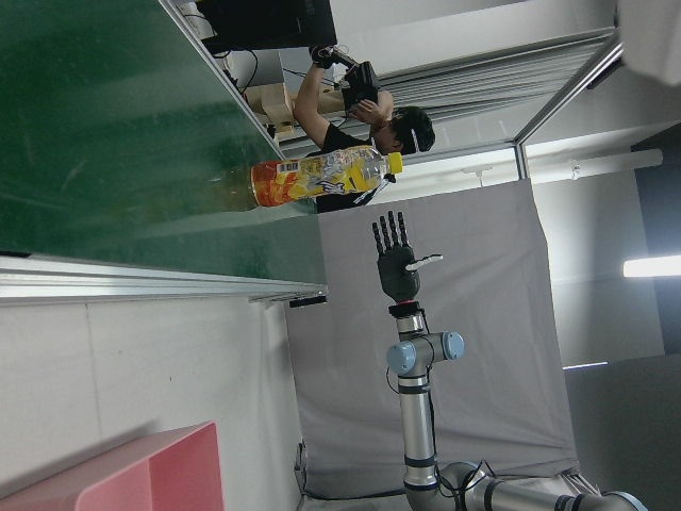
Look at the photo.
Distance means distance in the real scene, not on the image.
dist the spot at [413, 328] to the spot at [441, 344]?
9.6 centimeters.
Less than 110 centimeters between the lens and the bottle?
Yes.
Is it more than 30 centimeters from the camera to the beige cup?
Beige cup not found.
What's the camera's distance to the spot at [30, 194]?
23.5 centimeters.
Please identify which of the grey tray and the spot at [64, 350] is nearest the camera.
Not found.
